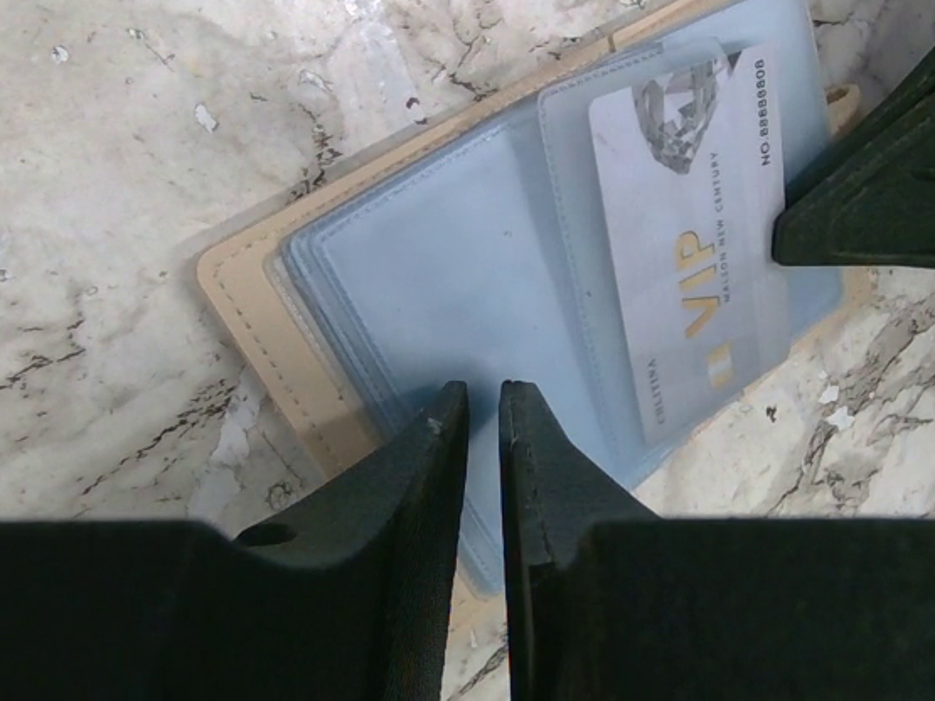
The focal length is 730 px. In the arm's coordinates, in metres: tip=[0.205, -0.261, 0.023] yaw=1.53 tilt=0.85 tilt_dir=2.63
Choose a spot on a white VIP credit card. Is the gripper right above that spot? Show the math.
White VIP credit card: pixel (688, 127)
Spot straight below the gripper: (472, 390)
Gap right in the picture ~ 0.050 m
Gap up in the picture ~ 0.056 m
Picture right, in the arm's axes = (cos(yaw), sin(yaw)) = (cos(1.53), sin(1.53)) = (0.041, 0.999)
Picture up, in the arm's axes = (-sin(yaw), cos(yaw)) = (-0.999, 0.041)
Move = gap right * picture right + gap up * picture up = 0.050 * (0.041, 0.999) + 0.056 * (-0.999, 0.041) = (-0.054, 0.052) m
Goal = tip + move = (0.205, -0.261) + (-0.054, 0.052) = (0.151, -0.209) m
Distance to move = sqrt((-0.054)**2 + 0.052**2) = 0.075 m
Lined up (within 0.02 m)? 0.075 >= 0.02, so no
